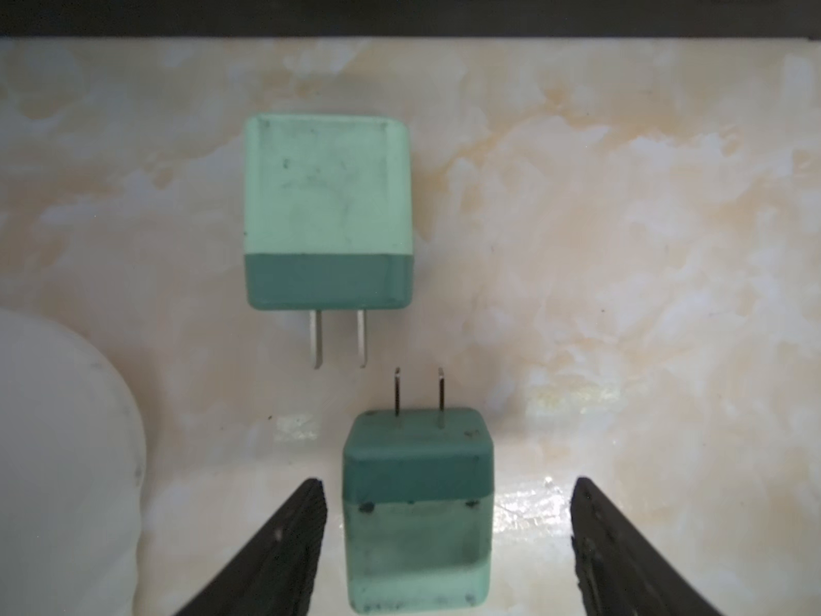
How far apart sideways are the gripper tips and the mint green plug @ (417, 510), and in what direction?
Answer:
0.009 metres to the left
